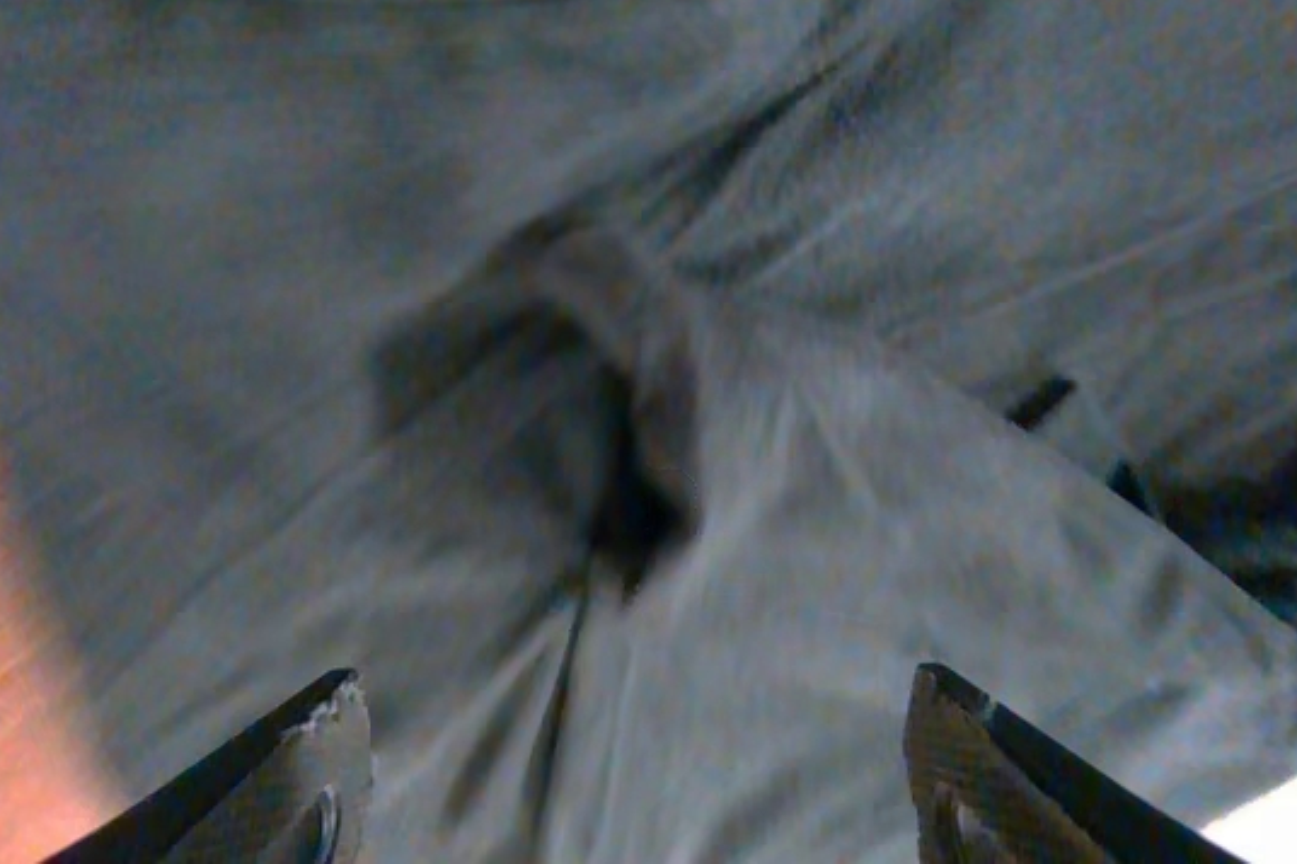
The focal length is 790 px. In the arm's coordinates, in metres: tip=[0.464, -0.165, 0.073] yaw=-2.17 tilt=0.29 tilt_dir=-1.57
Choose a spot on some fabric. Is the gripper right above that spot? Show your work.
Fabric: at (526, 308)
Going straight down, the gripper lands at: (552, 480)
Offset right in the image ≈ -0.005 m
Offset up in the image ≈ 0.038 m
Image right, in the arm's axes = (cos(yaw), sin(yaw)) = (cos(-2.17), sin(-2.17)) = (-0.564, -0.826)
Image up, in the arm's axes = (-sin(yaw), cos(yaw)) = (0.826, -0.564)
Move = offset right × image right + offset up × image up = -0.005 × (-0.564, -0.826) + 0.038 × (0.826, -0.564) = (0.034, -0.017) m
Target = tip + move = (0.464, -0.165) + (0.034, -0.017) = (0.498, -0.182) m
Length of the move = √(0.034² + (-0.017)²) = 0.038 m
Lined up (within 0.02 m)? 0.038 ≥ 0.02, so no
